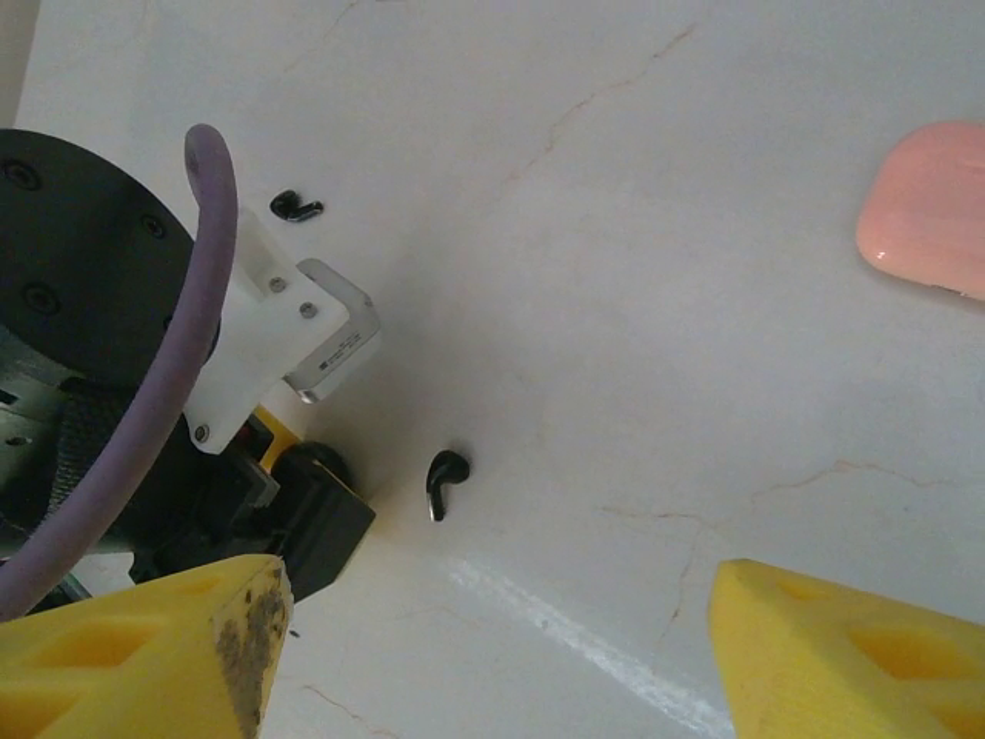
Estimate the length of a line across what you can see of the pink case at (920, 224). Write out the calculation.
True span ≈ 4.4 cm
Endpoints: (920, 128), (920, 282)
Span in the image = 282 - 128 = 154 px
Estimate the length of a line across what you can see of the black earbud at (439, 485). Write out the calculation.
True span ≈ 2.5 cm
Endpoints: (429, 503), (458, 454)
Span in the image = √((458 - 429)² + (503 - 454)²) = 57 px
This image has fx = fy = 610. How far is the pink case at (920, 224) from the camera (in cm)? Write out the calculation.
Distance = focal length × true span / span in the image = 610 × 4.4 / 154 = 17.4 cm
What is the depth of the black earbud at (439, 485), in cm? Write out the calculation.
Distance = focal length × true span / span in the image = 610 × 2.5 / 57 = 26.8 cm
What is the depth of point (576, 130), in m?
0.247
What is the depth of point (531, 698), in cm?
23.9
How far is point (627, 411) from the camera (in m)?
0.228
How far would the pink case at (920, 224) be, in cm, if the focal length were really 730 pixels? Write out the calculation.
Distance = focal length × true span / span in the image = 730 × 4.4 / 154 = 20.9 cm
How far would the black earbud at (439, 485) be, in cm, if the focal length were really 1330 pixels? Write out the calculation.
Distance = focal length × true span / span in the image = 1330 × 2.5 / 57 = 58.3 cm
